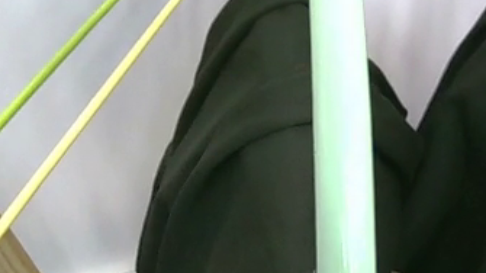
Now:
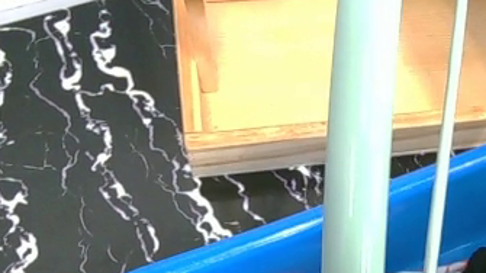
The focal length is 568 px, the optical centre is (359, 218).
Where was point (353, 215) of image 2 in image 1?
moved
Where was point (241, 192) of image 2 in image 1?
out of view
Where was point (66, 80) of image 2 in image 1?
out of view
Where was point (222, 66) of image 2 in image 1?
out of view
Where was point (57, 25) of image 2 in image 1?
out of view
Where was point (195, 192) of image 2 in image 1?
out of view
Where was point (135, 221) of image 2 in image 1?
out of view
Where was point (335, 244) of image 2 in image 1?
moved
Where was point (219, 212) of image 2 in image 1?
out of view
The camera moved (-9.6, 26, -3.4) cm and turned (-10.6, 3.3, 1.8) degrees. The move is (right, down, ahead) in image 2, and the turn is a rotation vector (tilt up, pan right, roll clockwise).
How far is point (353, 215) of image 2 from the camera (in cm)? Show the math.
Match in image 1: it moved, so can't triangulate
Estimated depth: about 9.6 cm
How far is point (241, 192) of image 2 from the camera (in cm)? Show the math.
Match in image 1: out of view, so can't triangulate
Estimated depth: about 53.9 cm
